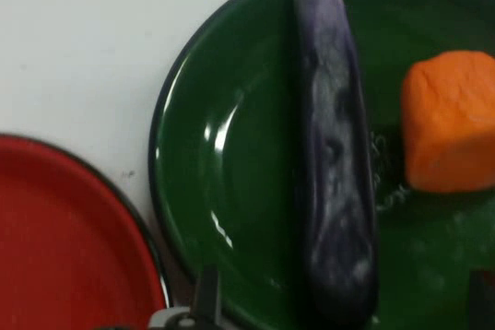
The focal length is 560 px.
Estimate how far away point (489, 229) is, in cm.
27.9
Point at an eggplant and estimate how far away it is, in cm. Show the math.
Pixel: (334, 159)
Edge pixels: (303, 146), (369, 142)
Span in pixels = √((369 - 303)² + (146 - 142)²) = 66 px
Physical span ≈ 3.1 cm
Depth = focal length · physical span / span in pixels = 560 · 3.1 / 66 = 26.3 cm
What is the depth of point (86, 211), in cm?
29.9
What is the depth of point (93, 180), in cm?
28.8
